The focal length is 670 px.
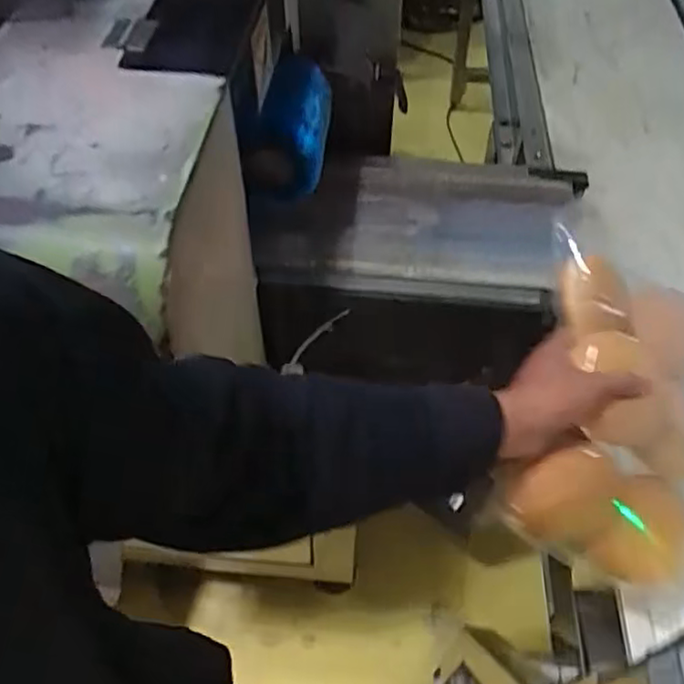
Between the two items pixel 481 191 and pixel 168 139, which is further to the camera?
pixel 481 191

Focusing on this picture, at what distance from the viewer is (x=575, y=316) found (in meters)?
0.57

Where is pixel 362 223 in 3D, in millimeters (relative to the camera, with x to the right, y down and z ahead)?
(26, -151, 854)

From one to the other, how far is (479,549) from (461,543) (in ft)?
0.12

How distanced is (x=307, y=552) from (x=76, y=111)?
0.88 metres

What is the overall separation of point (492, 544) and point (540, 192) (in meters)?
0.79

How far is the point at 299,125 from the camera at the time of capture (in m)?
0.73

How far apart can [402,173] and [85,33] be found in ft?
1.49

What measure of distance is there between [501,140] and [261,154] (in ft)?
2.41

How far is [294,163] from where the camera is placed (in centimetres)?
75.0

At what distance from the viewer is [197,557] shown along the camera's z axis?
1245mm

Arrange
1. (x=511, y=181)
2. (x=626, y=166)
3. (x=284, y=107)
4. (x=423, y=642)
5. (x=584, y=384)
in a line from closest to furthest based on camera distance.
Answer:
(x=584, y=384) → (x=284, y=107) → (x=511, y=181) → (x=626, y=166) → (x=423, y=642)

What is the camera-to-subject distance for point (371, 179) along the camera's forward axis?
2.987 feet

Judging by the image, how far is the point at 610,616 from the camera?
823mm

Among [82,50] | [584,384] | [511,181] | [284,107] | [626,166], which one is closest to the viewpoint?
[584,384]

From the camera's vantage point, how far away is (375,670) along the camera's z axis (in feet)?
4.39

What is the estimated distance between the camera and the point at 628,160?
3.445ft

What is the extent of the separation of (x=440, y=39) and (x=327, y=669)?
1.95 m

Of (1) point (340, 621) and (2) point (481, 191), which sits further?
(1) point (340, 621)

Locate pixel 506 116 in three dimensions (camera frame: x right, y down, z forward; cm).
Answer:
(31.6, -43.4, 128.1)

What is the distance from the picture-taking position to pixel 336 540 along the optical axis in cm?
118.7

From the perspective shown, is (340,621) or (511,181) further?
(340,621)

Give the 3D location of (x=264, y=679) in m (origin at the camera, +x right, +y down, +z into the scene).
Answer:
(-0.157, 0.680, 1.342)
